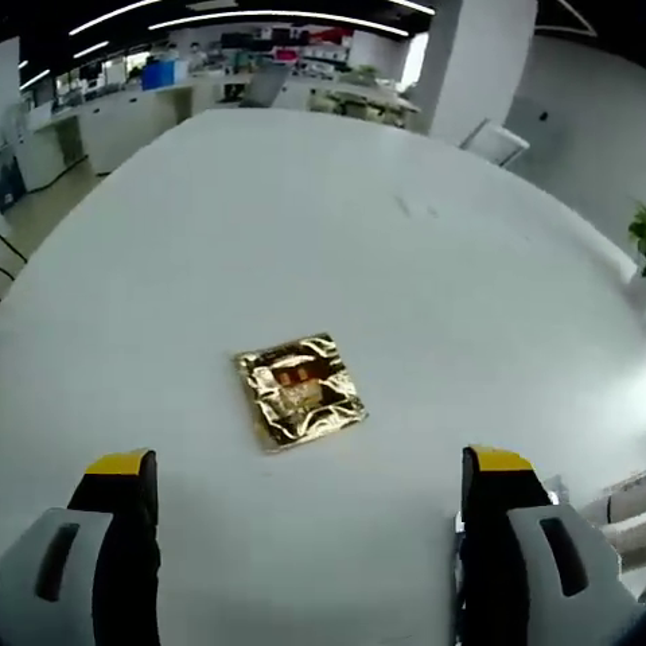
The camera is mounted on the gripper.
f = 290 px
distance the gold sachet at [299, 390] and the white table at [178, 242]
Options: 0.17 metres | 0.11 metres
0.17 metres
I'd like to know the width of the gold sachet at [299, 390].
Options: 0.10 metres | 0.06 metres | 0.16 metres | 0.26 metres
0.06 metres
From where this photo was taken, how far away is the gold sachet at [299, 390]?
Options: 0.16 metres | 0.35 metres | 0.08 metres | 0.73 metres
0.16 metres
